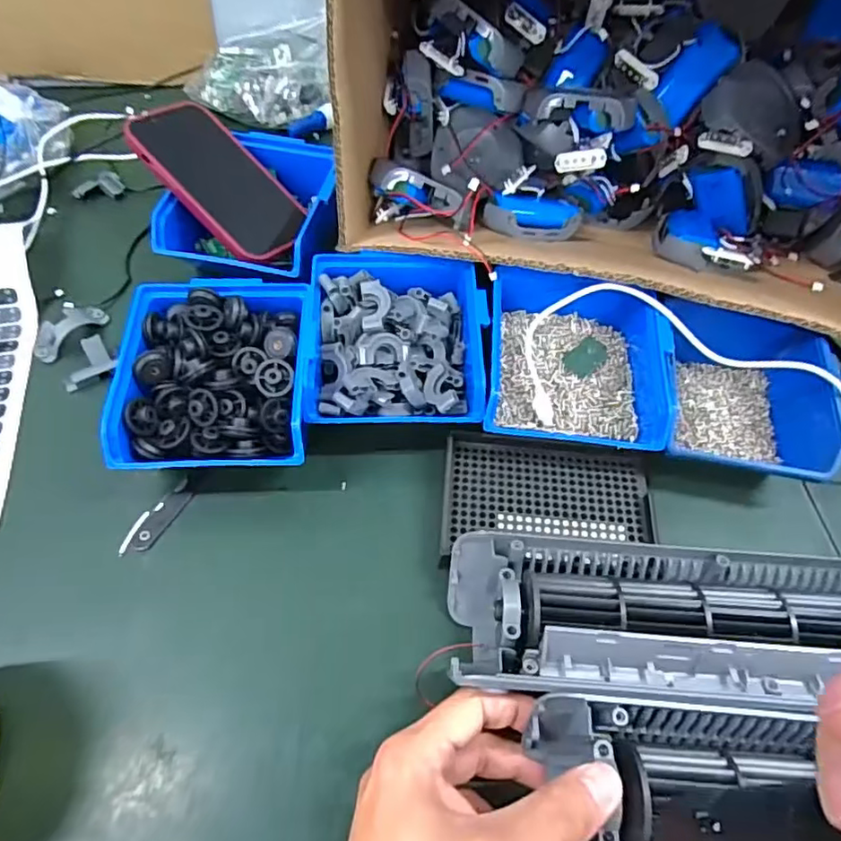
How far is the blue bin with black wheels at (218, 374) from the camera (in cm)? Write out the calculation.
Endpoints: (113, 375), (303, 374)
Real size: about 12.7 cm
Size in pixels = sqrt((303 - 113)^2 + (375 - 374)^2) = 190 px
Focal length: about 580 px
Distance = focal length * real size / size in pixels = 580 * 12.7 / 190 = 38.8 cm
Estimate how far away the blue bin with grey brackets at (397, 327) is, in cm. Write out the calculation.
Endpoints: (308, 362), (484, 362)
Real size: about 12.3 cm
Size in pixels = 484 - 308 = 176 px
Distance = focal length * real size / size in pixels = 580 * 12.3 / 176 = 40.5 cm
